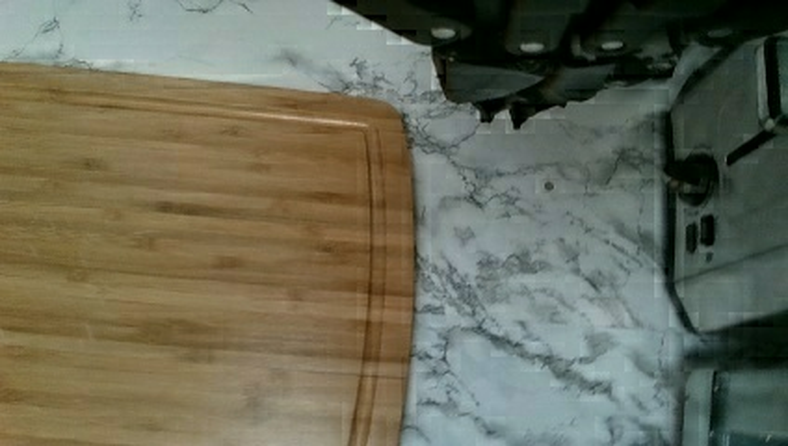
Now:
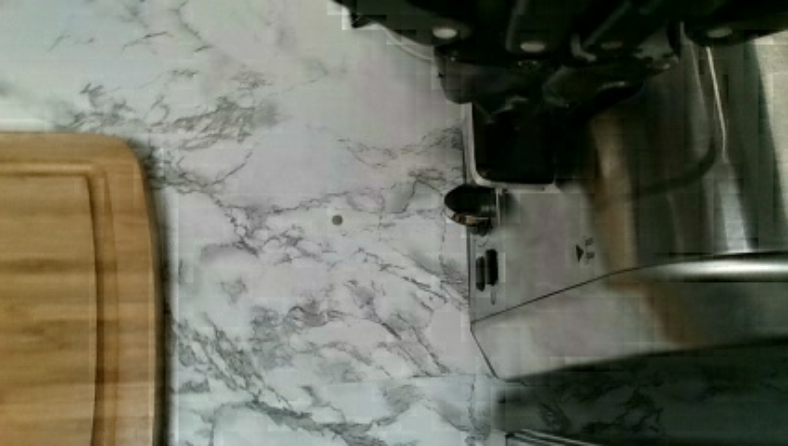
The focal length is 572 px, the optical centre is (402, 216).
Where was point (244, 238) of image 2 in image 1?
[473, 194]
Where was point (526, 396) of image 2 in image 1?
[709, 354]
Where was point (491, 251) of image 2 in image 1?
[708, 218]
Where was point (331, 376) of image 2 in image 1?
[541, 316]
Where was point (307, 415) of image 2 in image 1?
[521, 345]
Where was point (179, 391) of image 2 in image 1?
[420, 311]
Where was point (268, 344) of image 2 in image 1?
[490, 283]
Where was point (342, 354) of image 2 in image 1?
[551, 299]
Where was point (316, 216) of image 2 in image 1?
[532, 181]
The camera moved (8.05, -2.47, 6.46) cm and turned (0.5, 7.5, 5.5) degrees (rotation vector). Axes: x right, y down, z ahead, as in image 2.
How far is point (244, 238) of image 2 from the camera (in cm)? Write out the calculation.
Match in image 1: (473, 194)
Lens distortion: small
Without the rotation = (473, 194) rotated by (-0.5, -7.5, -5.5) degrees = (396, 196)
Shift in x = 396 - 244 = 152 px
Pixels from centre = 396 - 402 = -6 px
Depth = (focal length * move right - pixels from centre * move ahead) / shift = (572 * 8.05 - (-6) * 6.46) / 152 = (4604.6 - (-38.76)) / 152 = 4643.36 / 152 = 30.5 cm
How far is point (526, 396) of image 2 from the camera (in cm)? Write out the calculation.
Match in image 1: (709, 354)
Lens distortion: small
Without the rotation = (709, 354) rotated by (-0.5, -7.5, -5.5) degrees = (630, 326)
Shift in x = 630 - 526 = 104 px
Pixels from centre = 630 - 402 = 228 px
Depth = (focal length * move right - pixels from centre * move ahead) / shift = (572 * 8.05 - 228 * 6.46) / 104 = (4604.6 - 1472.88) / 104 = 3131.72 / 104 = 30.1 cm
